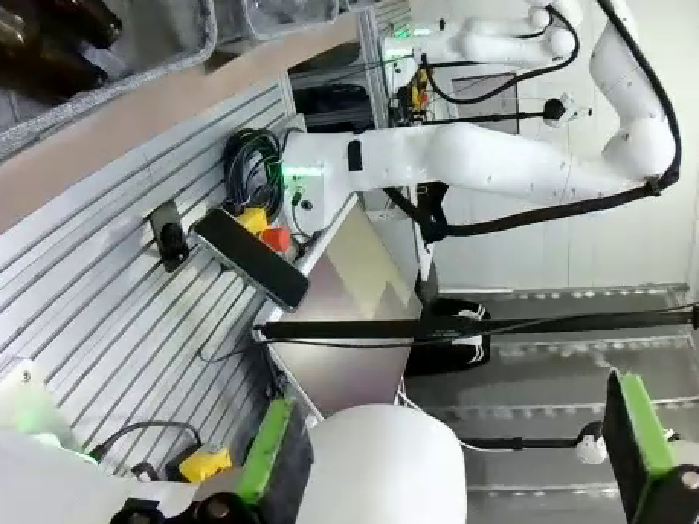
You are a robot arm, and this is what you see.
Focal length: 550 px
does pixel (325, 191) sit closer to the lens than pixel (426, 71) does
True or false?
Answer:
true
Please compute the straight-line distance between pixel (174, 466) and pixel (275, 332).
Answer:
Estimated: 22.3 centimeters.
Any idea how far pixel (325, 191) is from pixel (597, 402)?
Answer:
Just about 276.8 centimeters.
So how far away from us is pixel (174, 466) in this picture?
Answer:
I'd say 65.3 centimeters.
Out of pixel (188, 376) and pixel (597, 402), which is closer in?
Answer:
Should be pixel (188, 376).
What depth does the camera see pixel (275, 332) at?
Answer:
Its depth is about 72.8 centimeters.
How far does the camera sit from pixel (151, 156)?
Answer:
Estimated at 67.4 centimeters.
